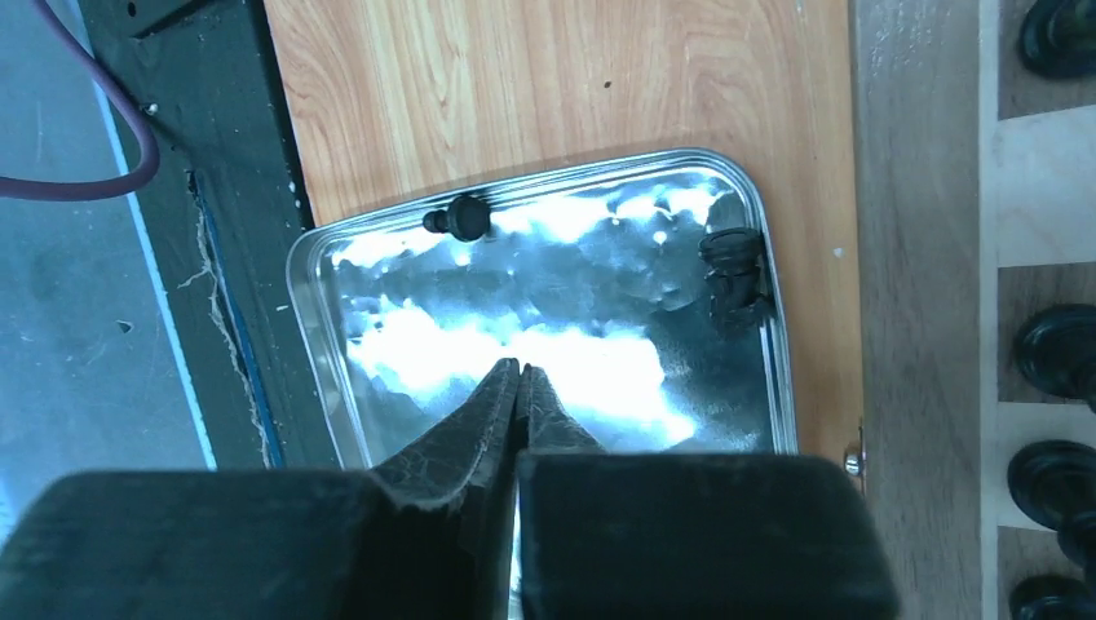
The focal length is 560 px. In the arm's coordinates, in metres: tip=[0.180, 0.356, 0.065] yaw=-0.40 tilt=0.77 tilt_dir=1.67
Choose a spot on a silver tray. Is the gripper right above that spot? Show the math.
Silver tray: at (573, 293)
Going straight down, the gripper lands at: (582, 333)
Error right in the picture ≈ -0.004 m
Error up in the picture ≈ 0.014 m
Picture right, in the arm's axes = (cos(yaw), sin(yaw)) = (cos(-0.40), sin(-0.40)) = (0.921, -0.389)
Picture up, in the arm's axes = (-sin(yaw), cos(yaw)) = (0.389, 0.921)
Move = error right · picture right + error up · picture up = -0.004 · (0.921, -0.389) + 0.014 · (0.389, 0.921) = (0.002, 0.014) m
Target = tip + move = (0.180, 0.356) + (0.002, 0.014) = (0.182, 0.370) m
Length of the move = √(0.002² + 0.014²) = 0.014 m
Lined up (within 0.02 m)? 0.014 < 0.02, so yes
